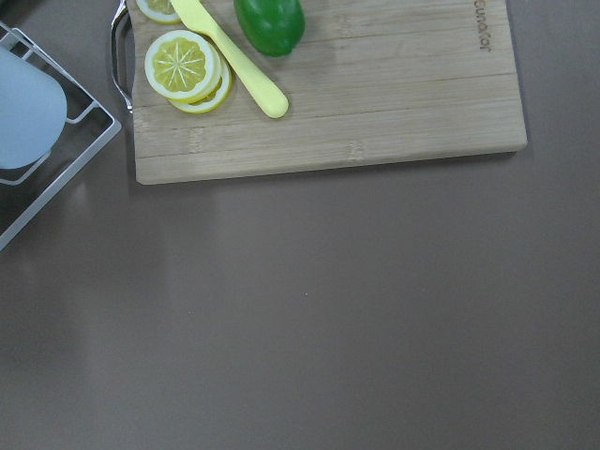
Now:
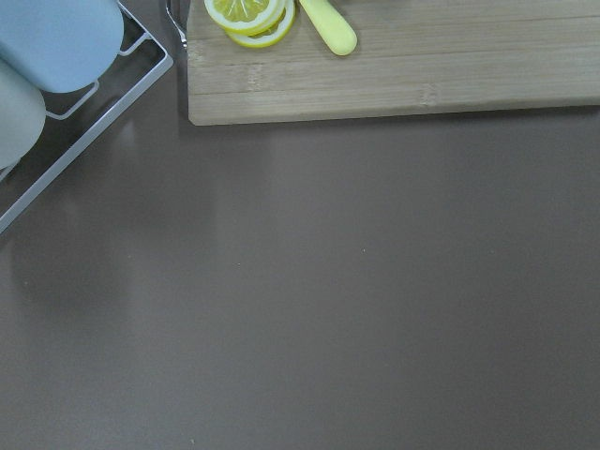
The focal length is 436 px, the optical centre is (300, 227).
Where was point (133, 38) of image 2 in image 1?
[83, 106]
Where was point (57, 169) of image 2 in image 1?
[13, 231]
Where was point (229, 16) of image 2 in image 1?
[169, 86]
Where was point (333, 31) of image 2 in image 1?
[266, 96]
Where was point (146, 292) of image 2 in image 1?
[102, 345]
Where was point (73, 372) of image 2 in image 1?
[33, 426]
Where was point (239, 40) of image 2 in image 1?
[180, 107]
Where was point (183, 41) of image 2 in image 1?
[129, 108]
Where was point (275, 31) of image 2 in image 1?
[213, 98]
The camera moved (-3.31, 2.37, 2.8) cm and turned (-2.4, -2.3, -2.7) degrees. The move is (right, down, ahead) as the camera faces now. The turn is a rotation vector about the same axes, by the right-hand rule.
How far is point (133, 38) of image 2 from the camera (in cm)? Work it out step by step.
In image 1: (83, 106)
Lens distortion: small
With the camera's turn undone = (83, 106) rotated by (2.4, 2.3, 2.7) degrees = (108, 79)
Disparity in y = 79 − 38 = 41 px
Pixels from centre = 79 − 227 = -148 px
Depth = (focal length × move down − pixels from centre × move ahead) / disparity = (436 × 2.37 − (-148) × 2.8) / 41 = (1033.32 − (-414.4)) / 41 = 1447.72 / 41 = 35.3 cm
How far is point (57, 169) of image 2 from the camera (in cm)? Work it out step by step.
In image 1: (13, 231)
Lens distortion: small
With the camera's turn undone = (13, 231) rotated by (2.4, 2.3, 2.7) degrees = (38, 200)
Disparity in y = 200 − 169 = 31 px
Pixels from centre = 200 − 227 = -27 px
Depth = (focal length × move down − pixels from centre × move ahead) / disparity = (436 × 2.37 − (-27) × 2.8) / 31 = (1033.32 − (-75.6)) / 31 = 1108.92 / 31 = 35.8 cm
